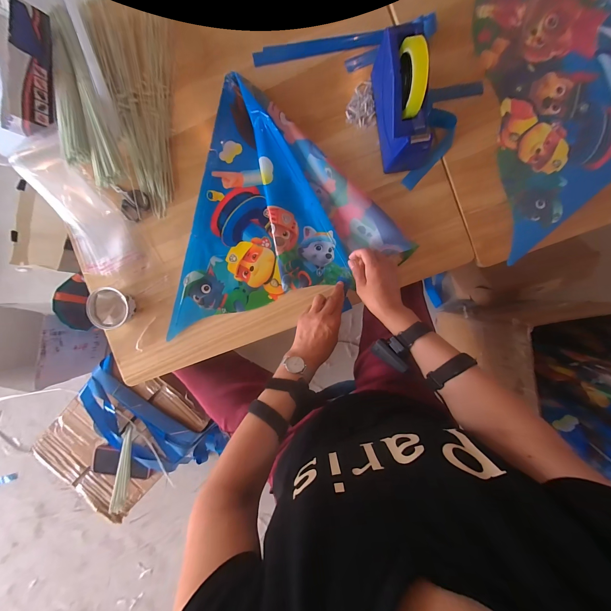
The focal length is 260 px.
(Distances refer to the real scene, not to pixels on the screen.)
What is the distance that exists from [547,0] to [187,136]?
79.2 cm

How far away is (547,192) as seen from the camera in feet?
1.765

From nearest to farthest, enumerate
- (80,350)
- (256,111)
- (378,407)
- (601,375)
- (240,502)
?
(240,502) → (378,407) → (256,111) → (601,375) → (80,350)

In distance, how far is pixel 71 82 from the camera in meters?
0.474

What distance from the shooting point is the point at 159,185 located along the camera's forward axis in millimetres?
542

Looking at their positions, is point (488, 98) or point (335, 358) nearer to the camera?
point (488, 98)

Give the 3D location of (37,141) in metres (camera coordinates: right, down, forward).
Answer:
(-0.501, -0.306, 0.487)

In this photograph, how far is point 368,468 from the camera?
28.6 cm

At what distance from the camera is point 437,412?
0.381 m

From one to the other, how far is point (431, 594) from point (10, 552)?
6.382ft

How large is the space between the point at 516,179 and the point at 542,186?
59mm

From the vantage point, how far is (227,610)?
0.205 metres

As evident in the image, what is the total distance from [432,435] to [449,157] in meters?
0.587

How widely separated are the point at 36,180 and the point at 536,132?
3.240 feet

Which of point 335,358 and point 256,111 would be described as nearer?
point 256,111

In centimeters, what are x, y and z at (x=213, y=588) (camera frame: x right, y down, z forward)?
(-8.0, 24.7, 22.8)

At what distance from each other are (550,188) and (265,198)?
588mm

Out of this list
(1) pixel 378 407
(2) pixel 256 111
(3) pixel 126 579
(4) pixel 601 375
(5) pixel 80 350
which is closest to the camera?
(1) pixel 378 407

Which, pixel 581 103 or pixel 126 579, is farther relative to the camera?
pixel 126 579

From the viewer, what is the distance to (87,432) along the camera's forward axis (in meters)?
0.794

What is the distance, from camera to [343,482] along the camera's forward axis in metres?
0.271

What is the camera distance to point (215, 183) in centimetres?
54.4

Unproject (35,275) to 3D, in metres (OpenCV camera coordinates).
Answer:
(-1.184, -0.133, 1.142)
